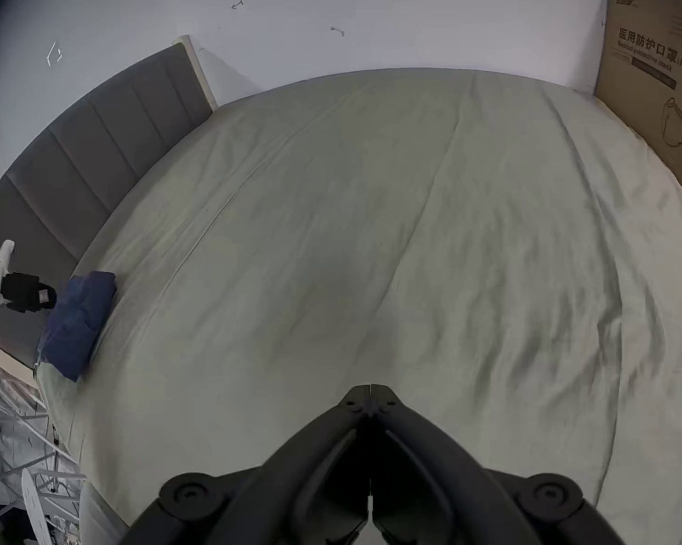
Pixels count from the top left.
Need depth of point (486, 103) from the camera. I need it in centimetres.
Depth: 42.1 centimetres.
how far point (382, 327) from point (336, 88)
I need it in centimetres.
Estimated: 70.1 centimetres.
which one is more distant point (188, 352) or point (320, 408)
Point (188, 352) is deeper.
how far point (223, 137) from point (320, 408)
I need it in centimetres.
It comes to 67.2 centimetres.
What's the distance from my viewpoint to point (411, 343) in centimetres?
The camera is 18.9 centimetres from point (411, 343).
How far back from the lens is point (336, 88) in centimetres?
It's about 62.1 centimetres away.
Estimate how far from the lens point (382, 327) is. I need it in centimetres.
Its depth is about 20.2 centimetres.
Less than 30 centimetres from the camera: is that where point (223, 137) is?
Nope
